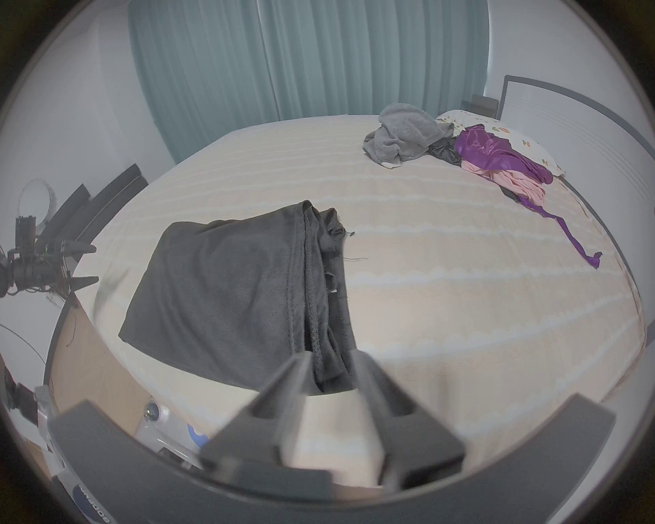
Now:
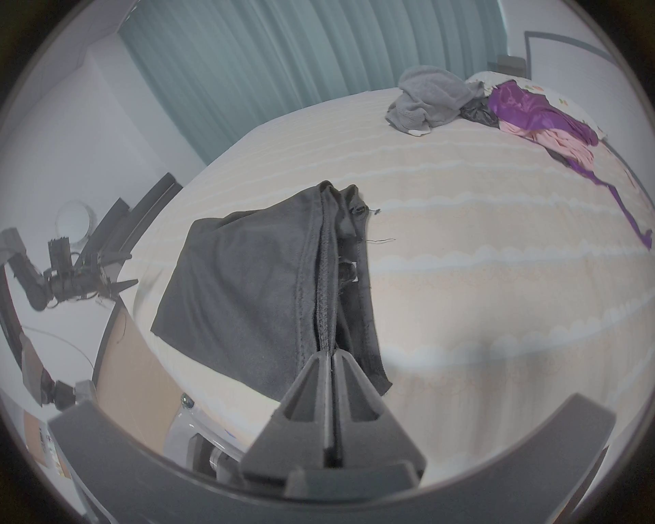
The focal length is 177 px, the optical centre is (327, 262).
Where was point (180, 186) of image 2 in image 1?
[146, 181]
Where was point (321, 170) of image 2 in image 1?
[301, 188]
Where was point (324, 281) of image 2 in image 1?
[312, 291]
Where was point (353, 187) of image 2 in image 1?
[332, 210]
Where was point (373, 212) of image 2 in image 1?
[348, 234]
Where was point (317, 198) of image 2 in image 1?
[299, 215]
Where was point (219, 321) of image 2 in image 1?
[204, 326]
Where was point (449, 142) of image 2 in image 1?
[415, 176]
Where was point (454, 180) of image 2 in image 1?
[417, 212]
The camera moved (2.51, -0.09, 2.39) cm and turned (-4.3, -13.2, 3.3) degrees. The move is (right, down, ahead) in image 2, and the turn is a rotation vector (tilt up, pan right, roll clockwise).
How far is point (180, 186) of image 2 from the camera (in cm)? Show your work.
In image 1: (146, 181)
Lens distortion: too large to triangulate
Depth by eye ≈ 171.9 cm
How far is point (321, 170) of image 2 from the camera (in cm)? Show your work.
In image 1: (301, 188)
Lens distortion: too large to triangulate
Depth by eye ≈ 28.4 cm
